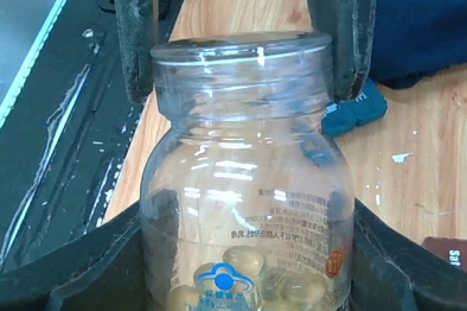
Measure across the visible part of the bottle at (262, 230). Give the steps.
Actual span ≈ 4.7 cm
Edges: (142, 230), (351, 230)
Apparent span = 351 - 142 = 209 px
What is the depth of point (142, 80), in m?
0.10
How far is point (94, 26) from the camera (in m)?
0.45
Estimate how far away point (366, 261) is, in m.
0.09
